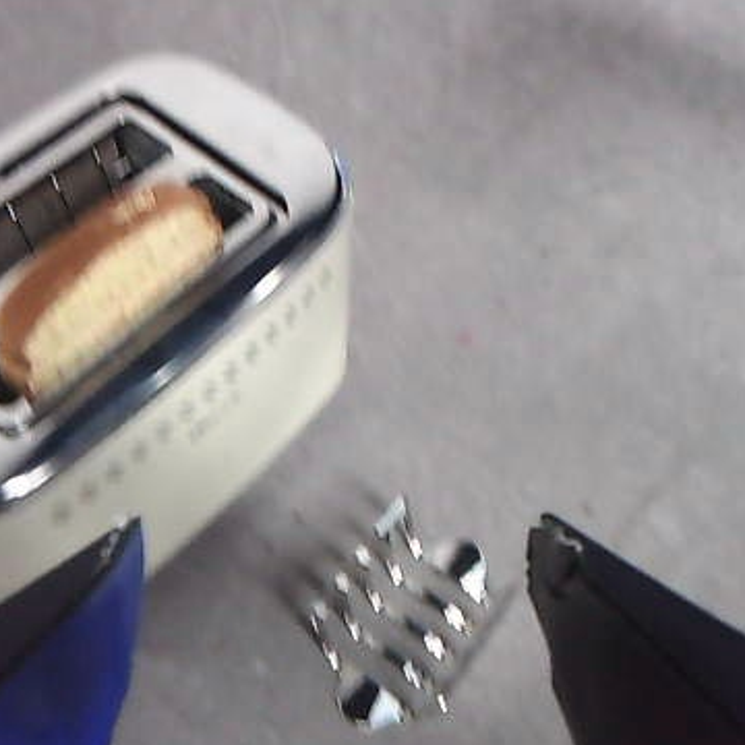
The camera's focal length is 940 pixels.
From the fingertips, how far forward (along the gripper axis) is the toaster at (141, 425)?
0.241m or so.
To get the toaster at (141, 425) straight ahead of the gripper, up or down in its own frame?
Go down.
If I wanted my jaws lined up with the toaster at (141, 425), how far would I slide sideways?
0.082m left.
